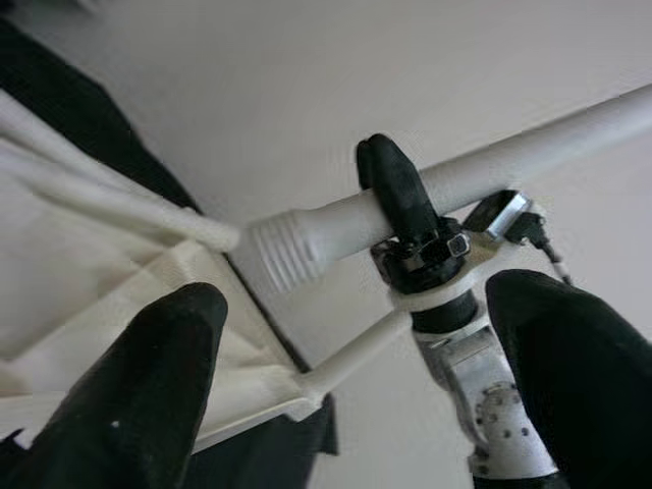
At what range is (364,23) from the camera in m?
0.851

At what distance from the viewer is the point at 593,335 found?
0.222ft

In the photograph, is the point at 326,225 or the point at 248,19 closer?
the point at 326,225

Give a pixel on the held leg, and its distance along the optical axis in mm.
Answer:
(469, 182), 257 mm

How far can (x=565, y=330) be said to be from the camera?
0.071 metres

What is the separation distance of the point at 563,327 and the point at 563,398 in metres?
0.012

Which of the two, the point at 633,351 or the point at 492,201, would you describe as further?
the point at 492,201

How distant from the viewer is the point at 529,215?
26.0 cm

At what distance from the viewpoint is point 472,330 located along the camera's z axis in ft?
0.876

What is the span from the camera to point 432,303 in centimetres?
25.9

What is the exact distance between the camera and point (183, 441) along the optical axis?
70mm

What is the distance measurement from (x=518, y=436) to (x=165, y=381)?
0.820ft

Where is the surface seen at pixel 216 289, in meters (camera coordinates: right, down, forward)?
(-0.027, 0.011, 0.100)

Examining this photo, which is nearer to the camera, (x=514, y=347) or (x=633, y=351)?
(x=633, y=351)

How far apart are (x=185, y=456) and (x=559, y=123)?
28.5 cm

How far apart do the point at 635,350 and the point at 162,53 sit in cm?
100.9

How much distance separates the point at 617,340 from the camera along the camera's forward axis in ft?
0.215

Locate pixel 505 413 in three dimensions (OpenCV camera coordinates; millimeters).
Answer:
(108, 104, 254)
